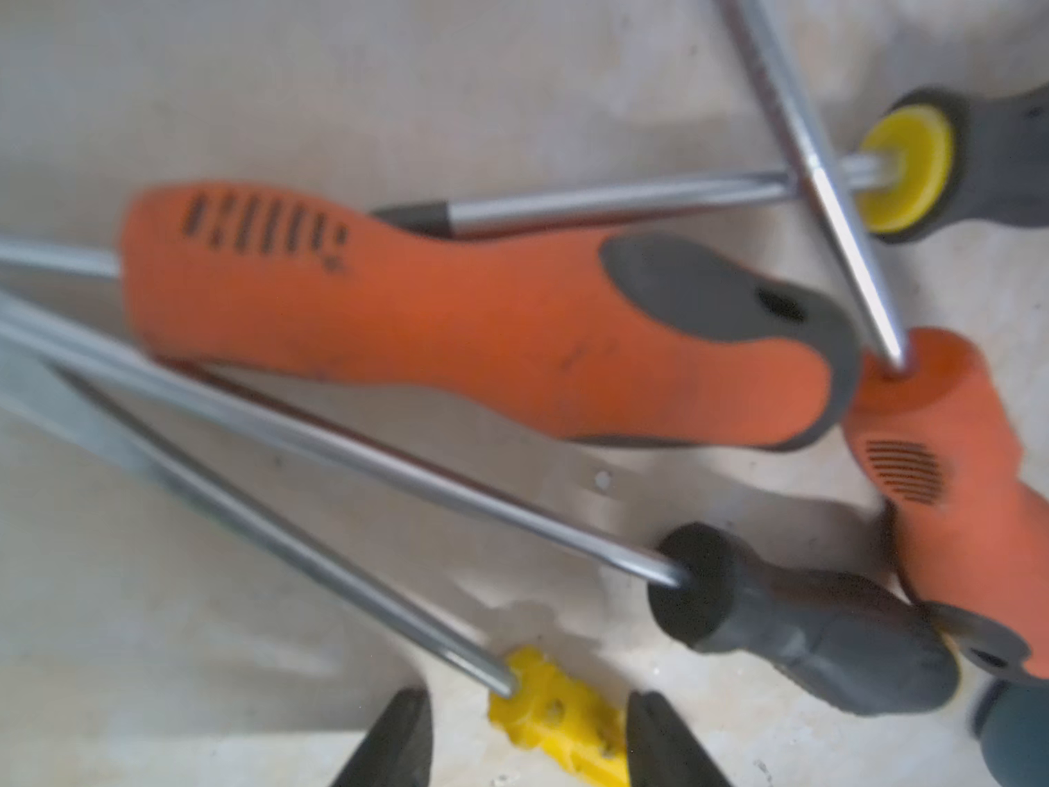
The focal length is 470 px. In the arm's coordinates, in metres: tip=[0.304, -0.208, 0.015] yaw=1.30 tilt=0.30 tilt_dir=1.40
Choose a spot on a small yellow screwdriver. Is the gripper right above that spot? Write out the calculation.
Small yellow screwdriver: pixel (559, 720)
Spot straight below the gripper: (512, 702)
Offset right in the picture ≈ 0.007 m
Offset up in the picture ≈ 0.001 m
Picture right, in the arm's axes = (cos(yaw), sin(yaw)) = (cos(1.30), sin(1.30)) = (0.267, 0.964)
Picture up, in the arm's axes = (-sin(yaw), cos(yaw)) = (-0.964, 0.267)
Move = offset right × picture right + offset up × picture up = 0.007 × (0.267, 0.964) + 0.001 × (-0.964, 0.267) = (0.001, 0.007) m
Goal = tip + move = (0.304, -0.208) + (0.001, 0.007) = (0.305, -0.201) m
Distance to move = √(0.001² + 0.007²) = 0.007 m
Lined up (within 0.02 m)? 0.007 < 0.02, so yes
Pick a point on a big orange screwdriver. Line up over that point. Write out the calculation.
Big orange screwdriver: pixel (481, 318)
Spot straight below the gripper: (512, 702)
Offset right in the picture ≈ -0.008 m
Offset up in the picture ≈ 0.076 m
Picture right, in the arm's axes = (cos(yaw), sin(yaw)) = (cos(1.30), sin(1.30)) = (0.267, 0.964)
Picture up, in the arm's axes = (-sin(yaw), cos(yaw)) = (-0.964, 0.267)
Move = offset right × picture right + offset up × picture up = -0.008 × (0.267, 0.964) + 0.076 × (-0.964, 0.267) = (-0.075, 0.013) m
Goal = tip + move = (0.304, -0.208) + (-0.075, 0.013) = (0.229, -0.195) m
Distance to move = √((-0.075)² + 0.013²) = 0.076 m
Lined up to begin with (within 0.02 m)? 0.076 ≥ 0.02, so no
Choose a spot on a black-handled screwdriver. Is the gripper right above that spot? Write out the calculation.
Black-handled screwdriver: pixel (805, 633)
Spot straight below the gripper: (512, 702)
Offset right in the picture ≈ 0.052 m
Offset up in the picture ≈ 0.019 m
Picture right, in the arm's axes = (cos(yaw), sin(yaw)) = (cos(1.30), sin(1.30)) = (0.267, 0.964)
Picture up, in the arm's axes = (-sin(yaw), cos(yaw)) = (-0.964, 0.267)
Move = offset right × picture right + offset up × picture up = 0.052 × (0.267, 0.964) + 0.019 × (-0.964, 0.267) = (-0.004, 0.055) m
Goal = tip + move = (0.304, -0.208) + (-0.004, 0.055) = (0.300, -0.153) m
Distance to move = √((-0.004)² + 0.055²) = 0.055 m
Lined up (within 0.02 m)? 0.055 ≥ 0.02, so no
